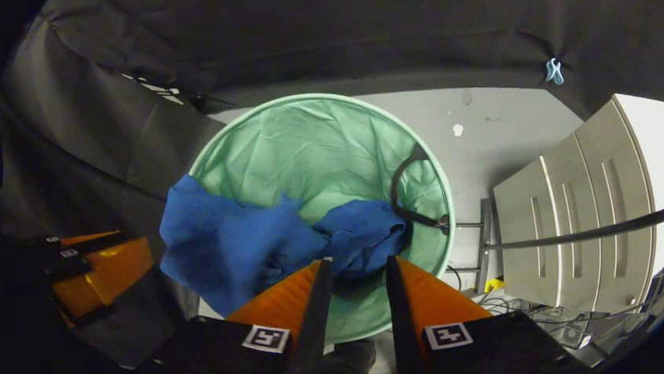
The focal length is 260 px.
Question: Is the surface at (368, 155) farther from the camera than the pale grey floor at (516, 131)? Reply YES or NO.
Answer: NO

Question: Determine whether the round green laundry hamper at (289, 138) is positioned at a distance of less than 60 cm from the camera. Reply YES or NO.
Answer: YES

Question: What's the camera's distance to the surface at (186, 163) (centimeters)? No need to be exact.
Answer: Its depth is about 99 cm.

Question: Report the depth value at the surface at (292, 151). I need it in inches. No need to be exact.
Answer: Somewhere near 21 in.

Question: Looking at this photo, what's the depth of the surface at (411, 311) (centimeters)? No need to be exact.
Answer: The camera is 9 cm from the surface at (411, 311).

